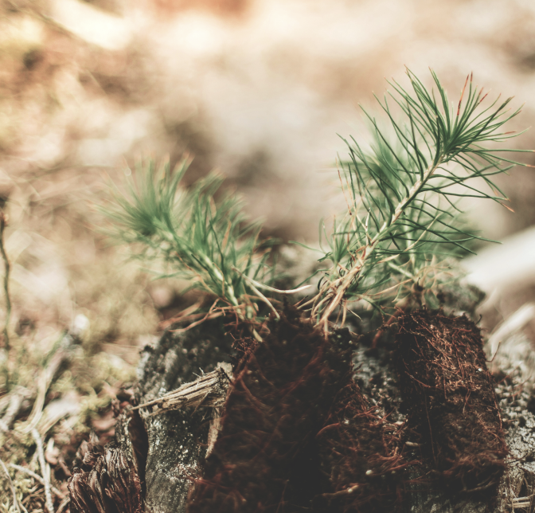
the conifer sprig located at [412, 187] observed depth: 13cm
lens-to-spot at pixel [455, 367] distance: 13cm
the spot at pixel [31, 407] depth value: 20cm
